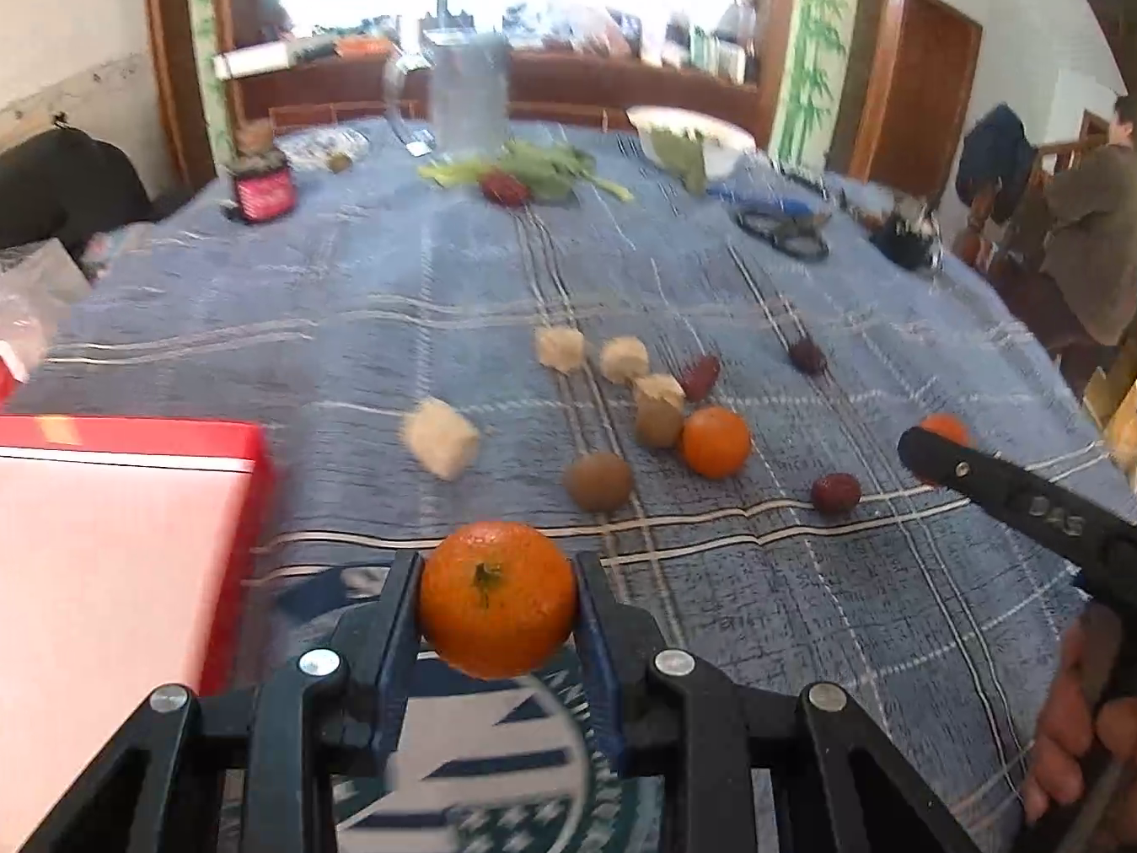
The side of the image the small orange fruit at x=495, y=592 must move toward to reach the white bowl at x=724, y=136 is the right.
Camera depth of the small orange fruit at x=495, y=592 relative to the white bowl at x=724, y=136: closer.
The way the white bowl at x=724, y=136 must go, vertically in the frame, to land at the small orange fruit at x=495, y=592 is down.
